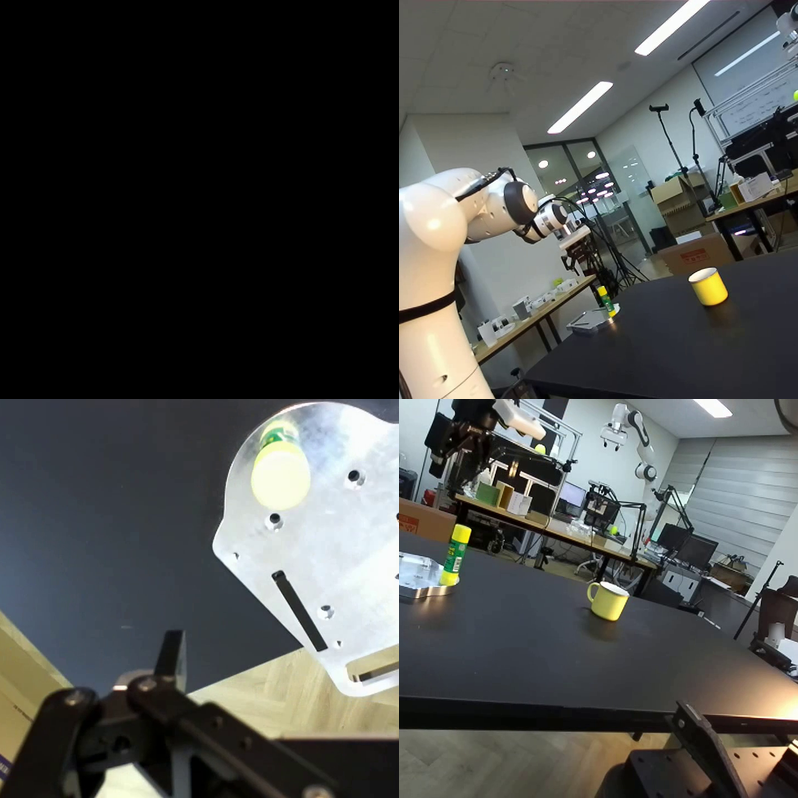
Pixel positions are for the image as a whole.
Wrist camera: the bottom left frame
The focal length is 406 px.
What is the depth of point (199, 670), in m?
0.46
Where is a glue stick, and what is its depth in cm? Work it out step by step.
Pixel: (281, 479)
Opposite edges: (253, 465), (308, 465)
Size in pixels = 308 − 253 = 55 px
True size ≈ 2.8 cm
Distance from the camera = focal length × true size ÷ size in pixels = 406 × 2.8 ÷ 55 = 20.7 cm
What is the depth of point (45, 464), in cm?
35.9
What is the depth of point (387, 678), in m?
0.42
